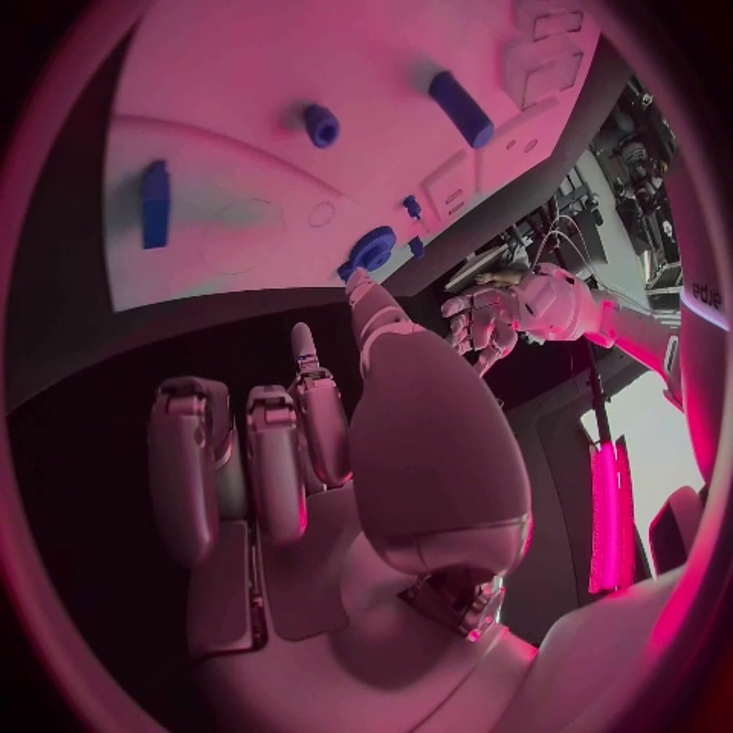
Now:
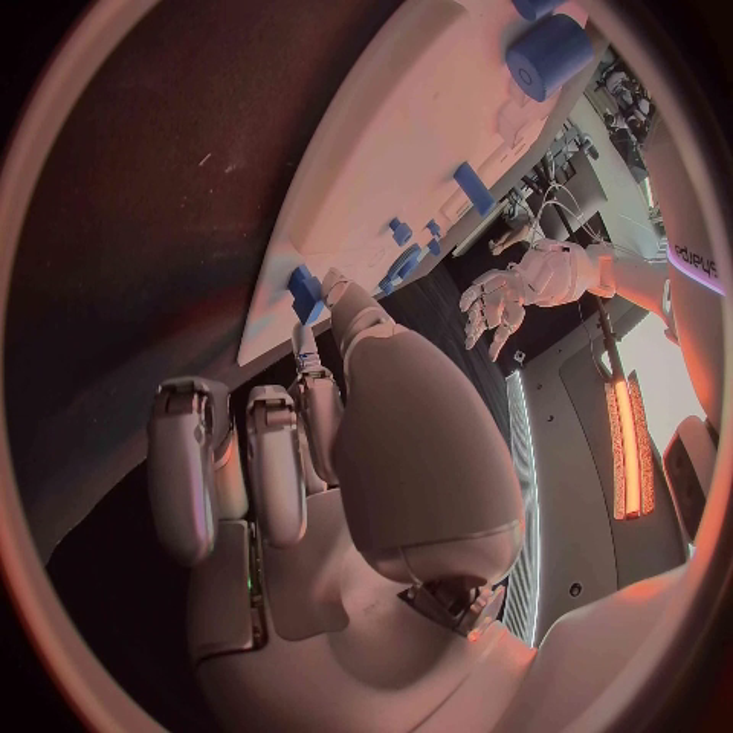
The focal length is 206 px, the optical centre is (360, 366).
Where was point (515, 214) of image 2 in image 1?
[513, 261]
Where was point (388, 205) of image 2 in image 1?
[293, 66]
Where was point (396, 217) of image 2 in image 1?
[321, 110]
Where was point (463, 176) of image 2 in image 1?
[444, 88]
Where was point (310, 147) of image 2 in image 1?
out of view
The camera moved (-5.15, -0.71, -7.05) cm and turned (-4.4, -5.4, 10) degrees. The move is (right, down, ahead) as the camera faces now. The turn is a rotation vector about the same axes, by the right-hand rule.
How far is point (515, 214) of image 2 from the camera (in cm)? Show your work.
In image 1: (513, 261)
Lens distortion: too large to triangulate
Depth by eye ≈ 114.4 cm
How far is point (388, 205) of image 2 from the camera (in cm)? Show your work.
In image 1: (293, 66)
Lens distortion: too large to triangulate
Depth by eye ≈ 10.7 cm
